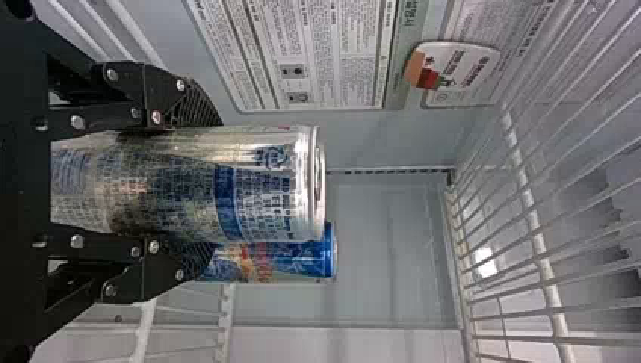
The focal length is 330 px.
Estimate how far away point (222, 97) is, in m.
0.309
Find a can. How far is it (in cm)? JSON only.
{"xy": [219, 185], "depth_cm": 13.7}
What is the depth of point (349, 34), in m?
0.241
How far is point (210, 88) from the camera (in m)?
0.297
